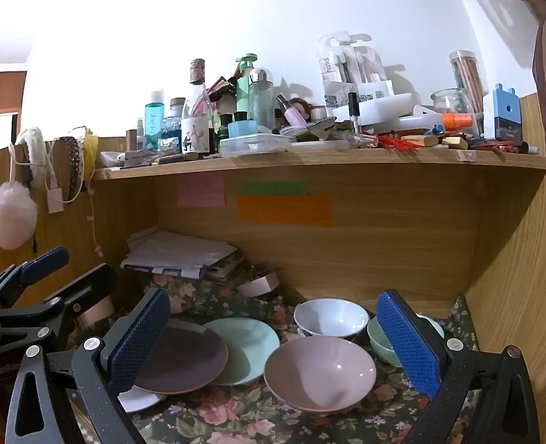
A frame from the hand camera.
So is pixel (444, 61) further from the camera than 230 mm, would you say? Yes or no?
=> Yes
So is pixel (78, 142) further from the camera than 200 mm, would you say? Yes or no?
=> Yes
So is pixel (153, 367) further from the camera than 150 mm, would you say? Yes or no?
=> Yes
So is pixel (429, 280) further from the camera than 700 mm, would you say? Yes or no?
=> No
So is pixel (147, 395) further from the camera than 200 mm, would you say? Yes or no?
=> Yes
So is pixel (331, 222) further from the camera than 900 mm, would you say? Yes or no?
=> No
